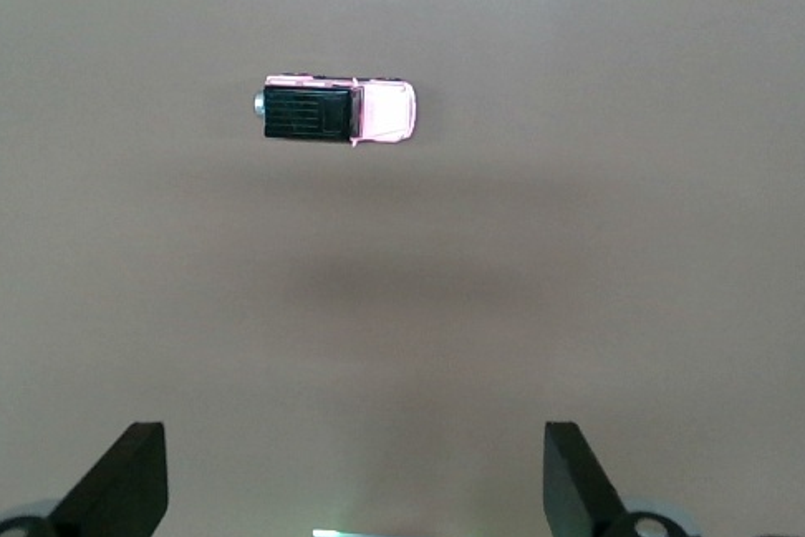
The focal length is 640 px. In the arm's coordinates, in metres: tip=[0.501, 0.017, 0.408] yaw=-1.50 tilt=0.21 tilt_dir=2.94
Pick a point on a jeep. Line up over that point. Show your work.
Jeep: at (338, 111)
Going straight down, the gripper lands at: (411, 133)
Error right in the picture ~ -0.057 m
Error up in the picture ~ 0.023 m
Picture right, in the arm's axes = (cos(yaw), sin(yaw)) = (cos(-1.50), sin(-1.50)) = (0.071, -0.997)
Picture up, in the arm's axes = (-sin(yaw), cos(yaw)) = (0.997, 0.071)
Move = error right * picture right + error up * picture up = -0.057 * (0.071, -0.997) + 0.023 * (0.997, 0.071) = (0.019, 0.058) m
New position = tip + move = (0.501, 0.017) + (0.019, 0.058) = (0.520, 0.075) m
Length of the move = sqrt(0.019**2 + 0.058**2) = 0.061 m
Already lined up (within 0.02 m)? 0.061 >= 0.02, so no
